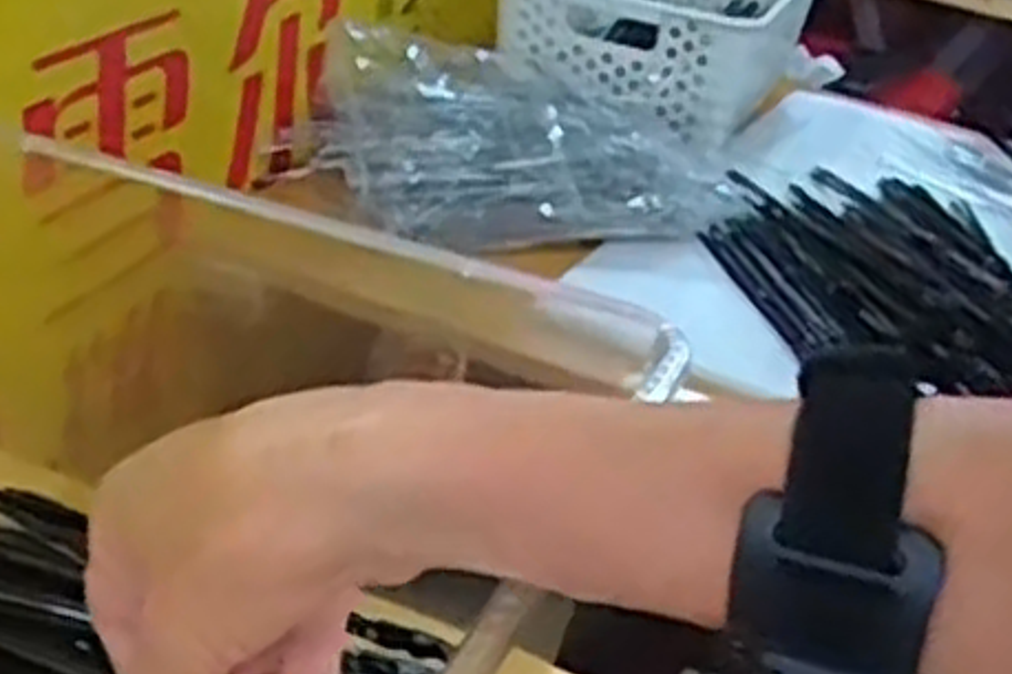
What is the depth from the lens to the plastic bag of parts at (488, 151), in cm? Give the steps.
Opposite edges: (319, 99), (738, 207)
Actual size across the view ≈ 26.7 cm
Size in the image = √((738 − 319)² + (207 − 99)²) = 433 px
Focal length ≈ 1420 px
Distance from the camera = focal length × actual size ÷ size in the image = 1420 × 26.7 ÷ 433 = 87.6 cm
